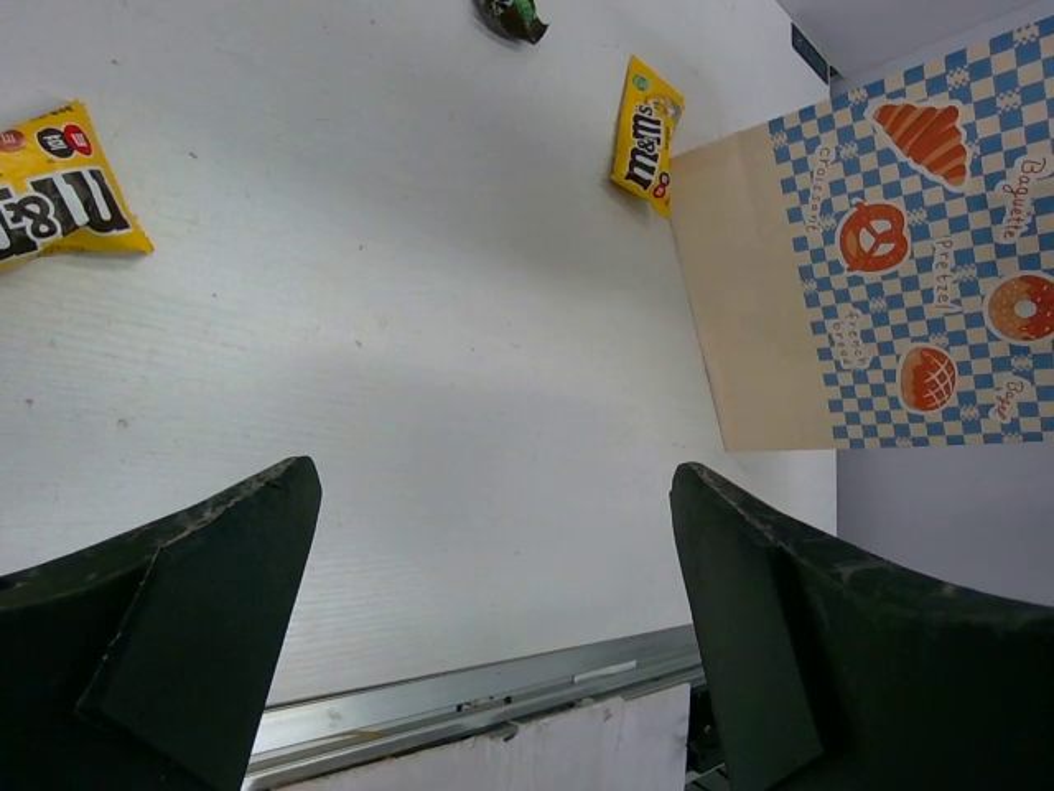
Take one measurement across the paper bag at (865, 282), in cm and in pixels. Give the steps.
Real span: about 27.7 cm
Endpoints: (862, 90), (869, 447)
Apparent span = sqrt((869 - 862)^2 + (447 - 90)^2) = 357 px
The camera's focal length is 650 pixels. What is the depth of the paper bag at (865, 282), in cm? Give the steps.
Depth = focal length * real span / apparent span = 650 * 27.7 / 357 = 50.4 cm
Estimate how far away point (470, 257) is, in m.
0.422
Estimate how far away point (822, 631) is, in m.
0.076
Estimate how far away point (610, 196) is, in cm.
52.4
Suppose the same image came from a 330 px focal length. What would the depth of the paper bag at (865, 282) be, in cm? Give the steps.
Depth = focal length * real span / apparent span = 330 * 27.7 / 357 = 25.6 cm
